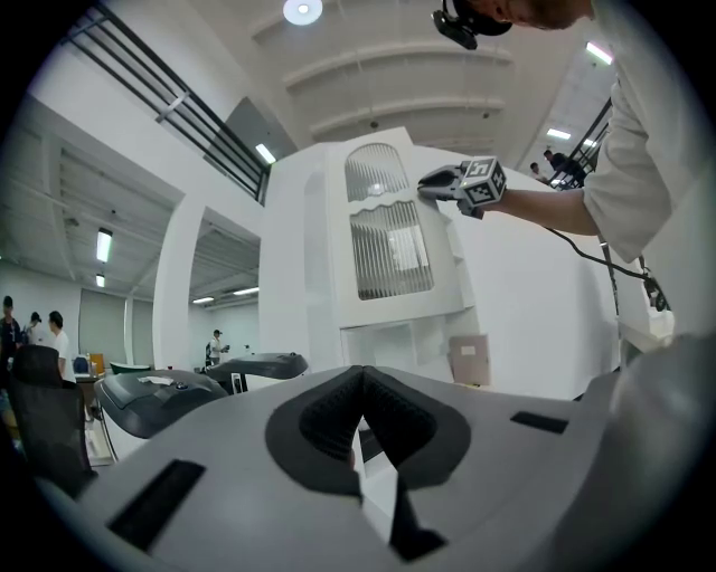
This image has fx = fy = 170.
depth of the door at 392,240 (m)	0.44
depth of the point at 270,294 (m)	1.63
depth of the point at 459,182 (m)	0.32
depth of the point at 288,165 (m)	2.05
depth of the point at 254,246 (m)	2.04
